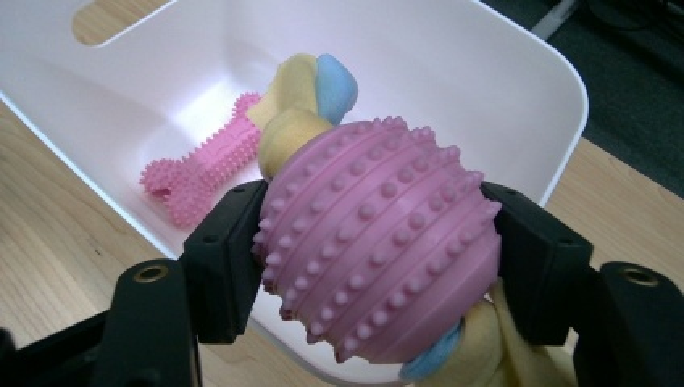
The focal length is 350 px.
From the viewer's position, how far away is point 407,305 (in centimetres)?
6.5

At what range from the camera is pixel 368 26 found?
0.749 feet

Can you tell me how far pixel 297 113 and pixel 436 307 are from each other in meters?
0.054

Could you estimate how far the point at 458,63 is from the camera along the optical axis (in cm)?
20.5

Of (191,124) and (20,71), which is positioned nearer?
(20,71)

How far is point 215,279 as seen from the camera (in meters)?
0.070

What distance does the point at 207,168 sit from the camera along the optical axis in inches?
9.90

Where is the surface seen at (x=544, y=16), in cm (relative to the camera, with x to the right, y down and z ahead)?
(75.8, -66.1, 129.0)

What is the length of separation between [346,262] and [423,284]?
1.5 cm

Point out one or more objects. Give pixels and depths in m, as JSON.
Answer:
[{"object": "pink spiked rubber bone", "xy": [200, 166], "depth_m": 0.252}, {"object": "white plastic tub", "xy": [518, 89], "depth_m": 0.189}]

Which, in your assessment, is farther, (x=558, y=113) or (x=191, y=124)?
(x=191, y=124)

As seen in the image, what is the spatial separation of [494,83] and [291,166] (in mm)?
167

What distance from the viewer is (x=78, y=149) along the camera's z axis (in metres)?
0.211

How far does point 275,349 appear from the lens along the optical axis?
9.39 inches

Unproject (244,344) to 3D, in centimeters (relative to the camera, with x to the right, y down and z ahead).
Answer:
(-6.6, 10.2, 23.8)

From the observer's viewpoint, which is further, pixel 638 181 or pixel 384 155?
pixel 638 181

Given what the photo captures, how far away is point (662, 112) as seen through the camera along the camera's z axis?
1.214m

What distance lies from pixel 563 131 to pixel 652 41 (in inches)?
67.72
